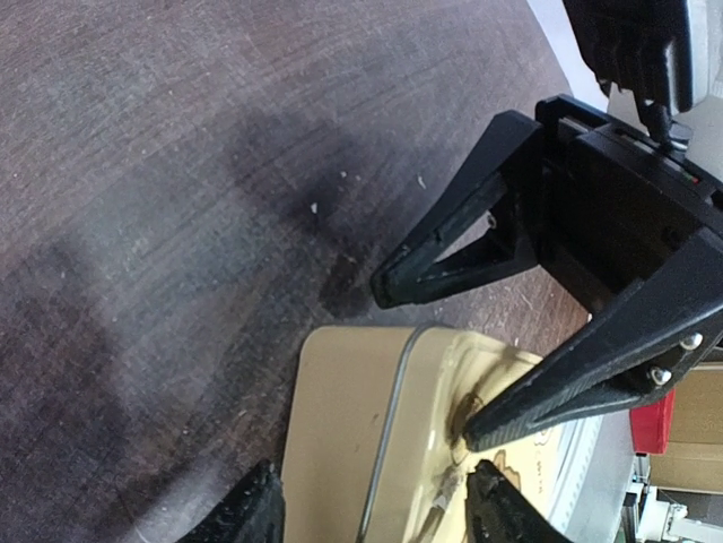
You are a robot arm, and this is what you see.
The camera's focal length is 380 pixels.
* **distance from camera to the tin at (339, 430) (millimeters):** 104
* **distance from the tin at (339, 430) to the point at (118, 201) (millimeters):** 93
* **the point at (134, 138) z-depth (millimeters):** 96
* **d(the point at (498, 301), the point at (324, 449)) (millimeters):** 156
